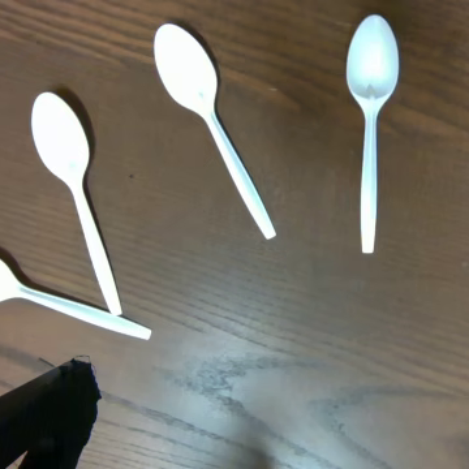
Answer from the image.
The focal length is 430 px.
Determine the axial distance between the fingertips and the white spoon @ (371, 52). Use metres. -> About 0.257 metres.
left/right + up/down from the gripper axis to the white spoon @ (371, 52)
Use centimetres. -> 5.8 centimetres to the right, 5.7 centimetres up.
